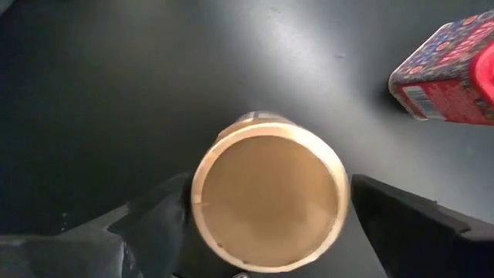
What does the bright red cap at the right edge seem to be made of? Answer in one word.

Plastic

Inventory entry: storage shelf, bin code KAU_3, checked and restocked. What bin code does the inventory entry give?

KAU_3

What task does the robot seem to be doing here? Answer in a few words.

Grasping a round container

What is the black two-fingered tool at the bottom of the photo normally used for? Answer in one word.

Gripping

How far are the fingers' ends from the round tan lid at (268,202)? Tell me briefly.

22 millimetres from the fingertips.

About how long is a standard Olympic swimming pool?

50 metres

